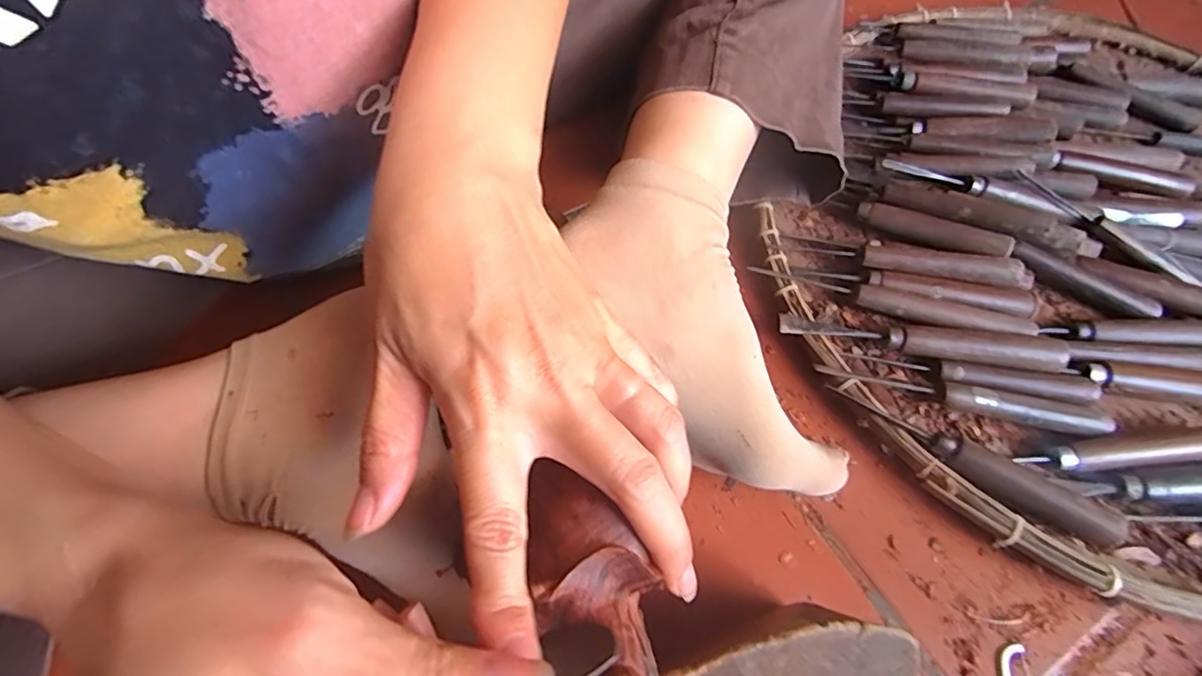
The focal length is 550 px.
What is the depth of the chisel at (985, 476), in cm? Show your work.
Endpoints: (836, 392), (1124, 543)
True size ≈ 19.3 cm
Apparent size = √((1124 - 836)² + (543 - 392)²) = 325 px
Depth = focal length × true size / apparent size = 550 × 19.3 / 325 = 32.7 cm
